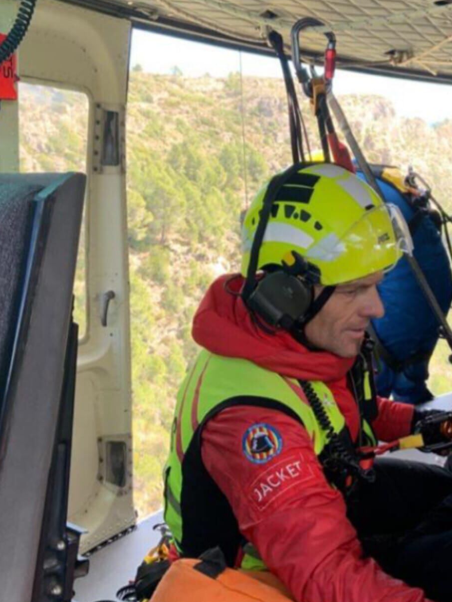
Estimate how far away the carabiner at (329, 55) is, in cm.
260.2
